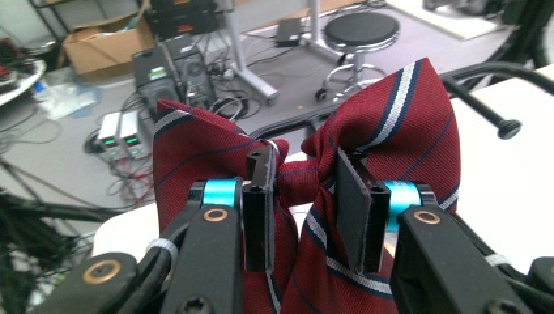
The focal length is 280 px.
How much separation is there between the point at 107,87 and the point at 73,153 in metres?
0.689

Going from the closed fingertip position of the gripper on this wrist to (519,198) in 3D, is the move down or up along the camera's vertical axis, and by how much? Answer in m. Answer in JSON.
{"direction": "down", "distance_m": 0.039}

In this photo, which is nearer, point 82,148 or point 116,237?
point 116,237

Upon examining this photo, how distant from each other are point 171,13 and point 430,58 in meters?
1.965

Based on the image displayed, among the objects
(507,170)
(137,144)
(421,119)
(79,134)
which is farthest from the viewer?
(79,134)

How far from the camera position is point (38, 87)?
2.031 meters

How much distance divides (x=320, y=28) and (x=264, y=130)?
7.215 ft

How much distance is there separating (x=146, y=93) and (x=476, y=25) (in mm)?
2101

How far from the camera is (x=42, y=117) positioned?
1.874m

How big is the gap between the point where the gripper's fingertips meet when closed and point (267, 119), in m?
1.444

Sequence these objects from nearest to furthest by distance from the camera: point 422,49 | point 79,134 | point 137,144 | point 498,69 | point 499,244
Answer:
point 498,69, point 499,244, point 137,144, point 79,134, point 422,49

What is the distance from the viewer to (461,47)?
1788 mm

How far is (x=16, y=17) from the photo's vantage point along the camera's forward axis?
2.177 metres

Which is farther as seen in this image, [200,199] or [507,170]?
[507,170]

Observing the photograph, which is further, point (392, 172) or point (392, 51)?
point (392, 51)

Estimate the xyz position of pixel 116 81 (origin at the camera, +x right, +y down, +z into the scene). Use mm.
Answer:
(-1191, -558, 2093)

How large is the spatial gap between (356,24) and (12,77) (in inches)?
88.64

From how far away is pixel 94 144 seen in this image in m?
1.588

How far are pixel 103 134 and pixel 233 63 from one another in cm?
92.2

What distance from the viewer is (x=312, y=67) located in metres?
1.855

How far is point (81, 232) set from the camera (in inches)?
42.64

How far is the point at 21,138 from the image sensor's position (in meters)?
1.737

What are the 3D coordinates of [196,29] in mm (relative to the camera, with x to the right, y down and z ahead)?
(-692, -1094, 2425)

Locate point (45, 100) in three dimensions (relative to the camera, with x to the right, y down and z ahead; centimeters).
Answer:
(-163.4, -40.0, 197.8)

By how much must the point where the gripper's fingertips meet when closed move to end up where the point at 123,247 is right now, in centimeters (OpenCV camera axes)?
(-20.3, 10.7, 24.0)

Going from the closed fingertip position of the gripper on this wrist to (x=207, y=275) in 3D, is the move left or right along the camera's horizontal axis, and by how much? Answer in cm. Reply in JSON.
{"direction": "left", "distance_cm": 2.2}

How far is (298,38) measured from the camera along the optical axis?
2.085 metres
